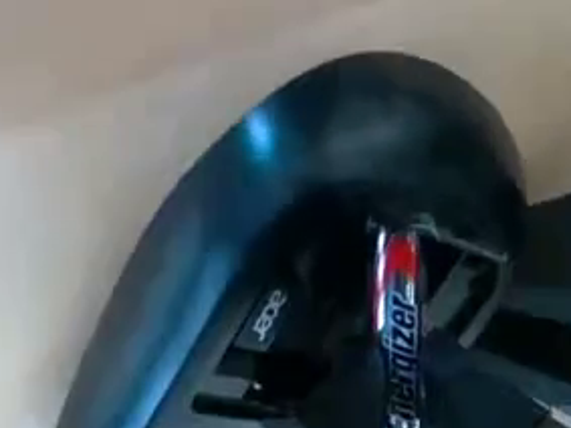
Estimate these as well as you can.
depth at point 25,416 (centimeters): 12
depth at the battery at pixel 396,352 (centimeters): 9
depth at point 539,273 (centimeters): 12
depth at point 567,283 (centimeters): 11
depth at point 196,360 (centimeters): 10
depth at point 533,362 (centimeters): 14
